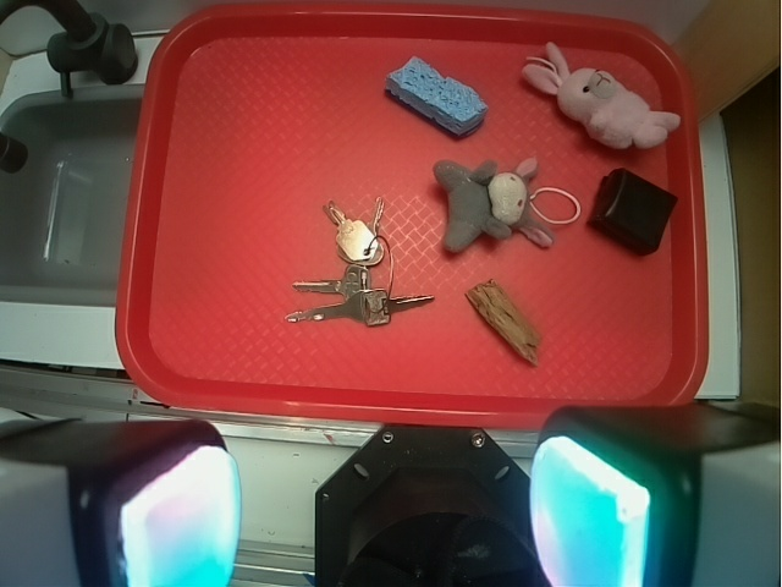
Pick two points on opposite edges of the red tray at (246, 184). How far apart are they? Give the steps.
Actual size ≈ 41.4 cm
Edges: (129, 203), (703, 226)
Size in pixels = √((703 - 129)² + (226 - 203)²) = 574 px
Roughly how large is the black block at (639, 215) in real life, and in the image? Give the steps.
Actual size ≈ 5.0 cm
Edges: (597, 193), (664, 229)
Size in pixels = √((664 - 597)² + (229 - 193)²) = 76 px
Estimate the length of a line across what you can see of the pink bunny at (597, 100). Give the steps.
Actual size ≈ 3.8 cm
Edges: (583, 125), (613, 76)
Size in pixels = √((613 - 583)² + (125 - 76)²) = 57 px
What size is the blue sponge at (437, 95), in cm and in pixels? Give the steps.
Actual size ≈ 7.3 cm
Edges: (396, 70), (481, 123)
Size in pixels = √((481 - 396)² + (123 - 70)²) = 100 px
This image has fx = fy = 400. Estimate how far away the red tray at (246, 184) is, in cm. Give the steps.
Distance = focal length × actual size / size in pixels = 400 × 41.4 / 574 = 28.9 cm
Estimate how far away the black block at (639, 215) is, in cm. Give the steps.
Distance = focal length × actual size / size in pixels = 400 × 5.0 / 76 = 26.3 cm
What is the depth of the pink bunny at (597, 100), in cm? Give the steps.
Distance = focal length × actual size / size in pixels = 400 × 3.8 / 57 = 26.7 cm
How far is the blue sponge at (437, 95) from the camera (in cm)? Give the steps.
Distance = focal length × actual size / size in pixels = 400 × 7.3 / 100 = 29.2 cm
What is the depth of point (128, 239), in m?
0.29
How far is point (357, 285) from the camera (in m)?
0.29
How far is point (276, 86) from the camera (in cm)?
31.0
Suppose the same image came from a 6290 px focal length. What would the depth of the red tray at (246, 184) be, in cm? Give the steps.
Distance = focal length × actual size / size in pixels = 6290 × 41.4 / 574 = 453.7 cm
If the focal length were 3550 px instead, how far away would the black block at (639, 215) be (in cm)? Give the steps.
Distance = focal length × actual size / size in pixels = 3550 × 5.0 / 76 = 233.6 cm
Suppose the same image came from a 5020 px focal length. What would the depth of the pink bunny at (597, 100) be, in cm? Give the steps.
Distance = focal length × actual size / size in pixels = 5020 × 3.8 / 57 = 334.7 cm
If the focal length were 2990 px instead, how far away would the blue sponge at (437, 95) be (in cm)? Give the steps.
Distance = focal length × actual size / size in pixels = 2990 × 7.3 / 100 = 218.3 cm
